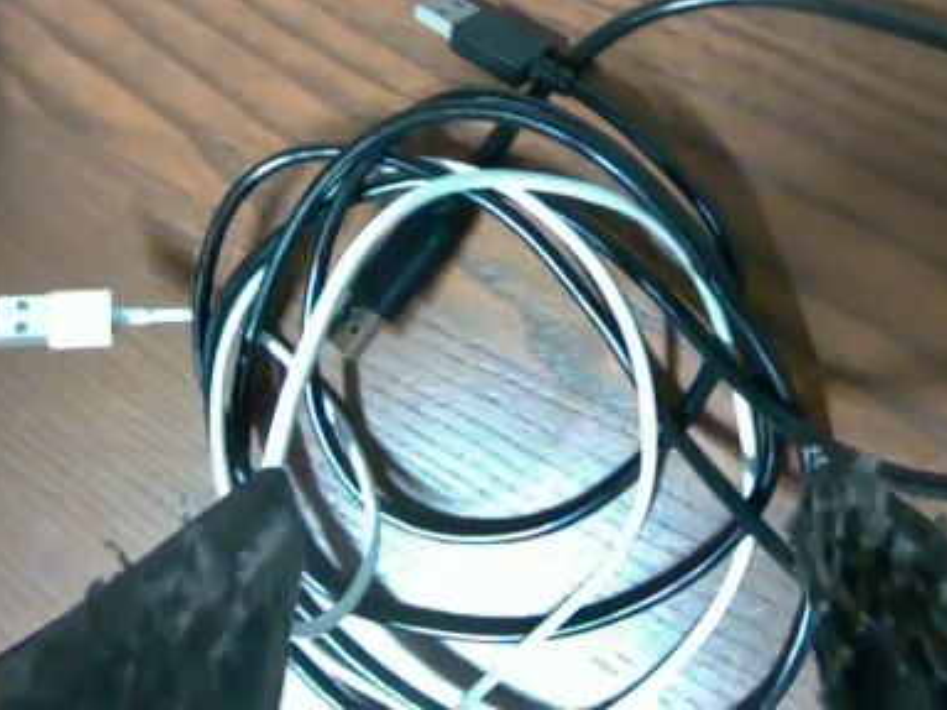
which way from the white plug seen at column 53, row 322 is the gripper in the image, left or right? right
Judging by the photo, is the black plug seen at column 468, row 28 left of the gripper fingertips or right of them? left
For moving the black plug seen at column 468, row 28 to the white plug seen at column 53, row 322, state the direction in the image: up or down. down
